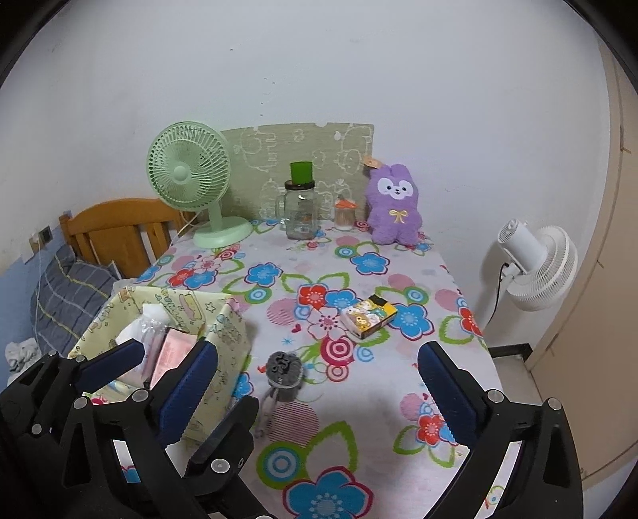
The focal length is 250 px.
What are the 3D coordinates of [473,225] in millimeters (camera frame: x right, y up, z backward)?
(506, 157, -668)

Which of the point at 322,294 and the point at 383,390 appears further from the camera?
the point at 322,294

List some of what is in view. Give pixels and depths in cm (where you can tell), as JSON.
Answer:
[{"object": "green fan", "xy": [191, 175], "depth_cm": 44.1}, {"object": "purple plush rabbit", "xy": [395, 208], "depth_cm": 55.0}, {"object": "pink packet", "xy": [173, 353], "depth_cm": 24.4}, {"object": "grey drawstring pouch", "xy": [284, 374], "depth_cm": 24.1}, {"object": "glass jar", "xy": [301, 210]}, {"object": "yellow fabric bin", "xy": [229, 331], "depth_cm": 26.0}]

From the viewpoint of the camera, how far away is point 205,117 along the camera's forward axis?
1.842 ft

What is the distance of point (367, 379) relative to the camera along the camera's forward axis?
28.6 centimetres

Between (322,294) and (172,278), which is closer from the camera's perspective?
(322,294)

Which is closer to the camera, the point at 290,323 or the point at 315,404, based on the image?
the point at 315,404

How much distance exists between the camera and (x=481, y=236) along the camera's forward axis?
26.92 inches

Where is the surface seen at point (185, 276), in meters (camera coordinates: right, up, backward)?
(-0.289, -0.006, -0.485)

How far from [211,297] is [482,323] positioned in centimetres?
100.9

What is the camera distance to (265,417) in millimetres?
242

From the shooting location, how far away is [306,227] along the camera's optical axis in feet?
1.923

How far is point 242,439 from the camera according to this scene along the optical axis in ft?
0.260

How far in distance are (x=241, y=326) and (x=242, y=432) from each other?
220mm

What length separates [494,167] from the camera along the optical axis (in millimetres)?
554

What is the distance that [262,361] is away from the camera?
1.020 ft

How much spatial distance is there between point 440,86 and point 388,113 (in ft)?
0.602

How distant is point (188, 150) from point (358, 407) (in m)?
0.541
